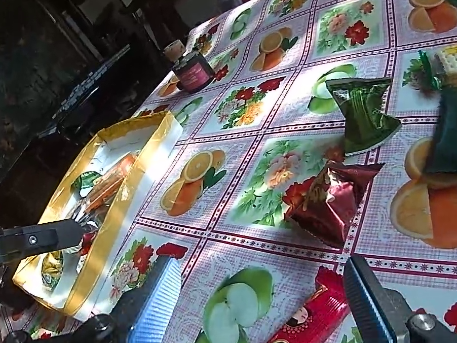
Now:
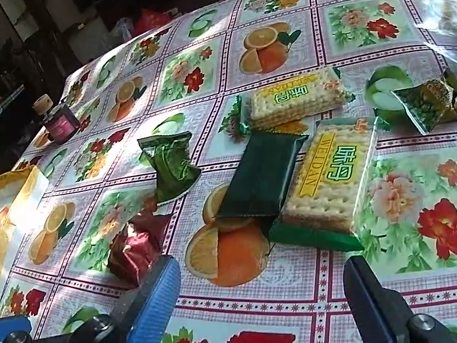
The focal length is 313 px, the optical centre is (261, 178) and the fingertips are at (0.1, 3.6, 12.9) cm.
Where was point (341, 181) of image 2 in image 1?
out of view
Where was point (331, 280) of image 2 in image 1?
out of view
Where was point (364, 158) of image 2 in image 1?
out of view
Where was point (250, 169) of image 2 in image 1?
[456, 125]
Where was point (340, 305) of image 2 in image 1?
out of view
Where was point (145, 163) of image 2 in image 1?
[318, 111]
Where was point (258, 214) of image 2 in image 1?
out of view
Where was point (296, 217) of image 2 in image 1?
out of view
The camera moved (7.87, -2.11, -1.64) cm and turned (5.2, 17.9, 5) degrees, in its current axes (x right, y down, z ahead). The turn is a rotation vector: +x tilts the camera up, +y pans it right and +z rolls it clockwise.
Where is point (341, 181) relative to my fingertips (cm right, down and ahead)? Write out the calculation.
In image 1: out of view, so can't triangulate
Estimated depth: about 18.9 cm
Right of the camera: about 5.0 cm
Down from the camera: about 0.2 cm
Offset = (right, down, depth) - fingertips = (5.0, 0.2, 18.9) - (0.1, 3.6, 12.9) = (4.9, -3.4, 6.0) cm
Would the fingertips close on that exact spot? no
